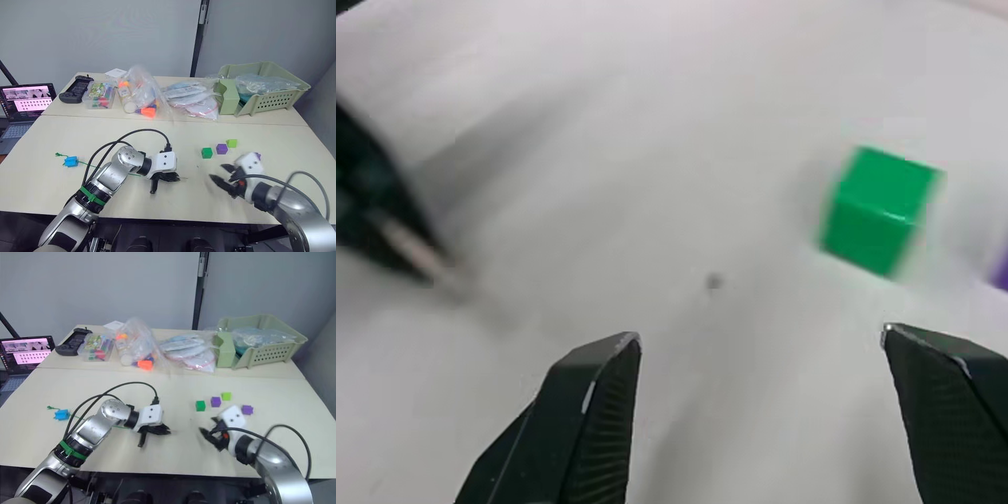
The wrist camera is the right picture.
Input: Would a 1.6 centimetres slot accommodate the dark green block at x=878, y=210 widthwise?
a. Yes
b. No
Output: b. No
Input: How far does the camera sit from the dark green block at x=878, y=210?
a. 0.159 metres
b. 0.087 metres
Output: a. 0.159 metres
